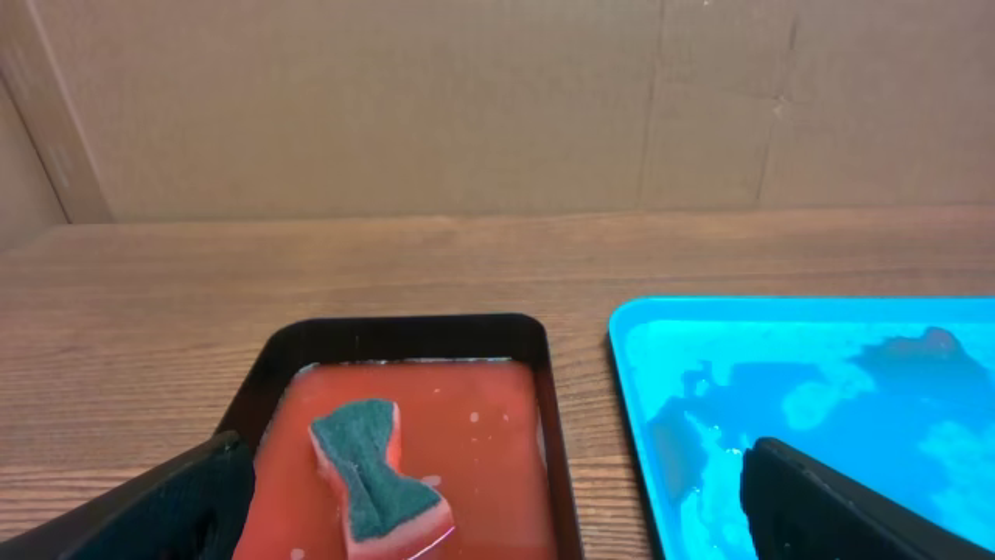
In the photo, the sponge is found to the left of the gripper.
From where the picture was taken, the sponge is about 24cm away.
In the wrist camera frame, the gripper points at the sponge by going down.
